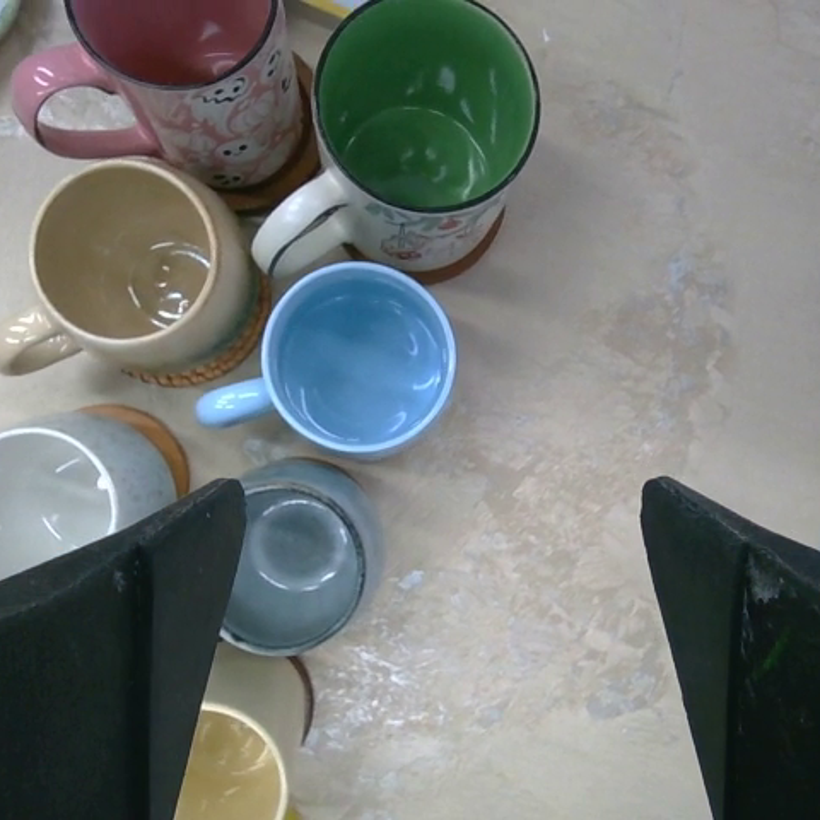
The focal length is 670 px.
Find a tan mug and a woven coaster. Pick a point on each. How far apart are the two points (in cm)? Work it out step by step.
Tan mug: pixel (146, 282), depth ≈ 37.2 cm
Woven coaster: pixel (240, 349), depth ≈ 37.6 cm
Offset in the image plane ≈ 6.4 cm
Depth offset = 37.6 - 37.2 = 0.4 cm
Distance = √(offset in the image plane² + depth offset²) = √(6.4² + 0.4²) = 6.4 cm
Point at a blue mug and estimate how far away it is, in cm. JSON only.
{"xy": [357, 345], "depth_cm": 39.4}
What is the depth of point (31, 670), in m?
0.074
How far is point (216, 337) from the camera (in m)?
0.331
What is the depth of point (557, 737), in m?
0.416
